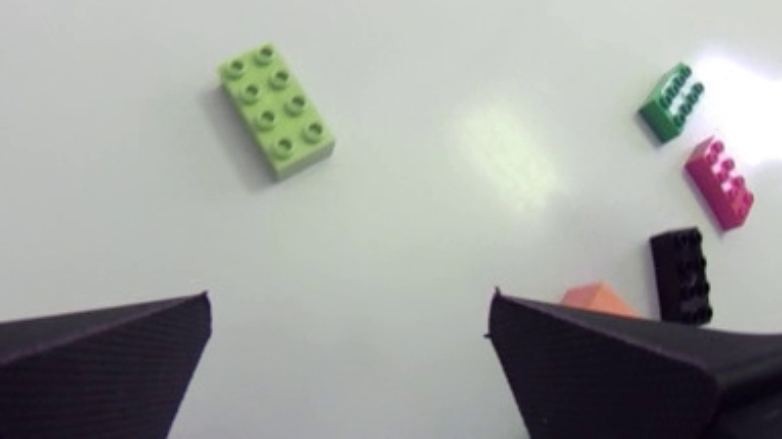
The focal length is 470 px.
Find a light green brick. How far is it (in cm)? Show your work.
Pixel: (270, 99)
Edges: (247, 125), (304, 93)
Size in the image = sqrt((304 - 247)**2 + (125 - 93)**2) = 65 px
True size ~ 3.0 cm
Distance = focal length * true size / size in the image = 470 * 3.0 / 65 = 21.7 cm
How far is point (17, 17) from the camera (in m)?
0.23
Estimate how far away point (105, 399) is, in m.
0.07
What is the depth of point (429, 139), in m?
0.24
